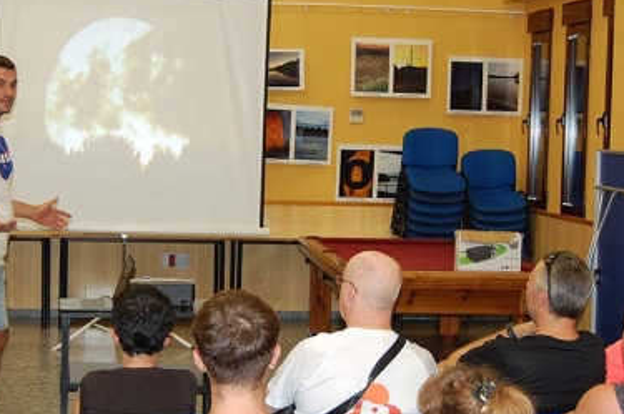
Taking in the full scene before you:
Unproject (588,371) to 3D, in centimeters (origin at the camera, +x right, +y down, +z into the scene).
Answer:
(86, 51, 359)

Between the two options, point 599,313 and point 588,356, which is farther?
point 599,313

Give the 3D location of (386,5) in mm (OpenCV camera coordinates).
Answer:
(636, -1710, 9759)

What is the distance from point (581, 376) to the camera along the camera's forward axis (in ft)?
11.7

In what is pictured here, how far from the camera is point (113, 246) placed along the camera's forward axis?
30.8ft

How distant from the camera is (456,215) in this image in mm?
9108

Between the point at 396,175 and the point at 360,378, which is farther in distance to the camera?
the point at 396,175

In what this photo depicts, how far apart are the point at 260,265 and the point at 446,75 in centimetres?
227

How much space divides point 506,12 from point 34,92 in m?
4.09

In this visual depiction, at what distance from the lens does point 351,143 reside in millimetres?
9733

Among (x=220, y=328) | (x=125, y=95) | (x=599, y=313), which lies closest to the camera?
(x=220, y=328)

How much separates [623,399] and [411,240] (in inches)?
216

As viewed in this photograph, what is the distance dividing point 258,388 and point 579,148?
22.1ft

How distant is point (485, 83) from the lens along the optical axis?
9877 millimetres

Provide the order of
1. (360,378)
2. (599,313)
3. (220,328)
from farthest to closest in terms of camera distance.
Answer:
1. (599,313)
2. (360,378)
3. (220,328)

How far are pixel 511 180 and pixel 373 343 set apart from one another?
622cm

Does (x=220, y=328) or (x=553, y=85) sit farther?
(x=553, y=85)

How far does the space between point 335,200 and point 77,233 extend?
7.52 ft

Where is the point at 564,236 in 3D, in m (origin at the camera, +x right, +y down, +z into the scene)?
(1.95, 0.23, 8.89)

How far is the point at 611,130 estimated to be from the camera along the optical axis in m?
7.96

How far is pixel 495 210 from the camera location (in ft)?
29.9

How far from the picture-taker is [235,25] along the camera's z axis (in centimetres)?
868

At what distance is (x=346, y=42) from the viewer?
31.9 feet
